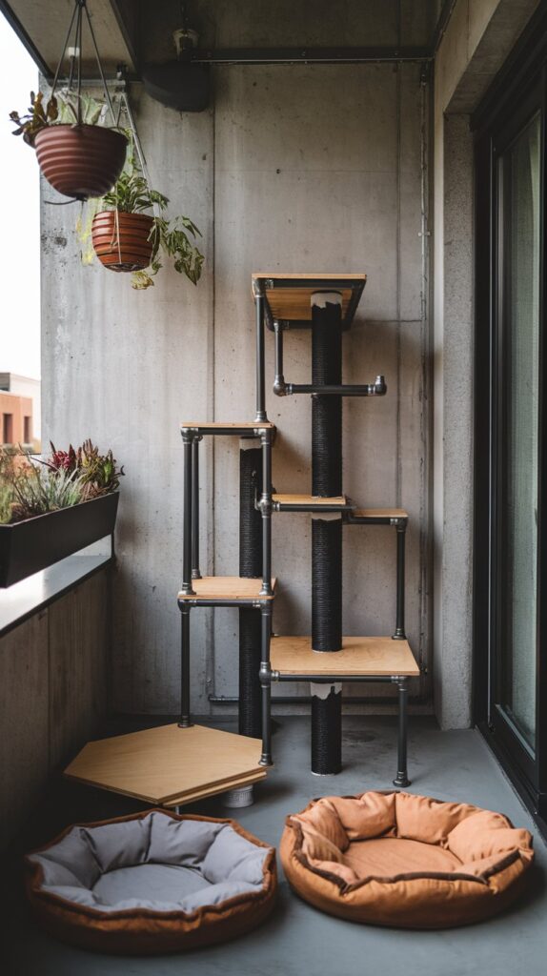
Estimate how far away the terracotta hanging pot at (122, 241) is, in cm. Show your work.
Edges: (121, 211), (121, 272)
Real size: about 25.9 cm
Size in the image = 272 - 211 = 61 px
Focal length: about 840 px
Depth = focal length * real size / size in the image = 840 * 25.9 / 61 = 356.7 cm
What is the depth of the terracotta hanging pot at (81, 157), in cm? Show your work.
Edges: (35, 157), (126, 157)
Real size: about 30.3 cm
Size in the image = 126 - 35 = 91 px
Depth = focal length * real size / size in the image = 840 * 30.3 / 91 = 279.7 cm
